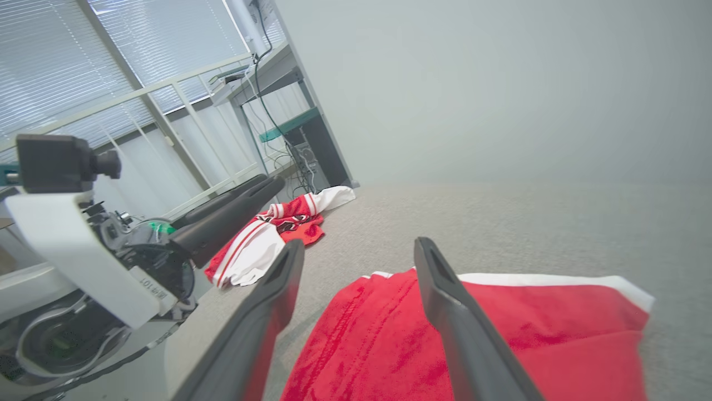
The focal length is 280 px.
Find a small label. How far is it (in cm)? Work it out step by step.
Pixel: (157, 290)
Endpoints: (140, 268), (170, 309)
Size in the image = sqrt((170 - 140)**2 + (309 - 268)**2) = 51 px
Real size ~ 3.0 cm
Depth = focal length * real size / size in the image = 280 * 3.0 / 51 = 16.5 cm
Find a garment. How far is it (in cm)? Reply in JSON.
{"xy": [569, 321], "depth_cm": 14.2}
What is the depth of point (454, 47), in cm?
57.7
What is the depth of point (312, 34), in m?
0.803
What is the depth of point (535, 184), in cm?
35.7
